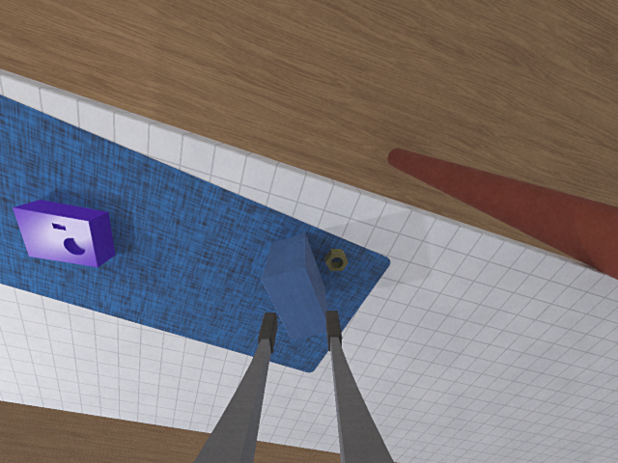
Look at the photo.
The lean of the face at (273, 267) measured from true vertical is 0 degrees.
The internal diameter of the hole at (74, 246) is 0.023m.
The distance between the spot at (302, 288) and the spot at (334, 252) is 0.079m.
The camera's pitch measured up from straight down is 25 degrees.
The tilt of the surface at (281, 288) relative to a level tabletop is 0 degrees.
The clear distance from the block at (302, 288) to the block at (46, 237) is 0.198m.
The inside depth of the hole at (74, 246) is 0.007m.
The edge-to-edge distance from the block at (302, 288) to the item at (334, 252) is 0.014m.
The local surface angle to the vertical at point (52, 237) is 90 degrees.
